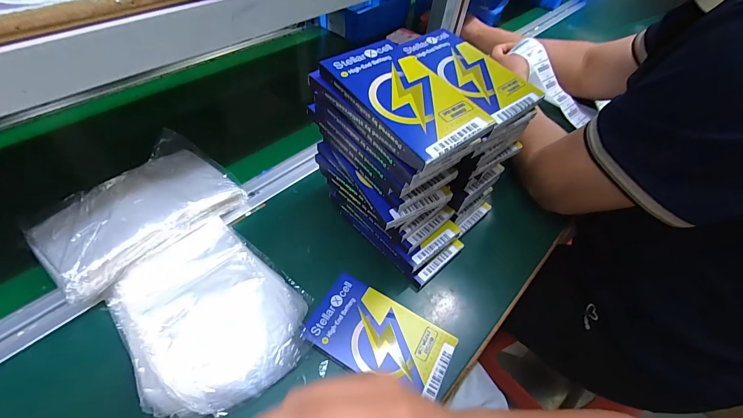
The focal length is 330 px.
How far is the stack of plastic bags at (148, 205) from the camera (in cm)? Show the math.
Opposite edges: (49, 276), (211, 160)
Physical size ≈ 21.9 cm
Apparent size = √((211 - 49)² + (276 - 160)²) = 199 px
Depth = focal length × physical size / apparent size = 330 × 21.9 / 199 = 36.3 cm
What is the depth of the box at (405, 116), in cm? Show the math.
Opposite edges: (340, 55), (463, 156)
Physical size ≈ 12.8 cm
Apparent size = √((463 - 340)² + (156 - 55)²) = 159 px
Depth = focal length × physical size / apparent size = 330 × 12.8 / 159 = 26.6 cm
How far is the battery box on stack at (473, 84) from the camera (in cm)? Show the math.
Opposite edges: (398, 30), (510, 122)
Physical size ≈ 13.9 cm
Apparent size = √((510 - 398)² + (122 - 30)²) = 145 px
Depth = focal length × physical size / apparent size = 330 × 13.9 / 145 = 31.6 cm
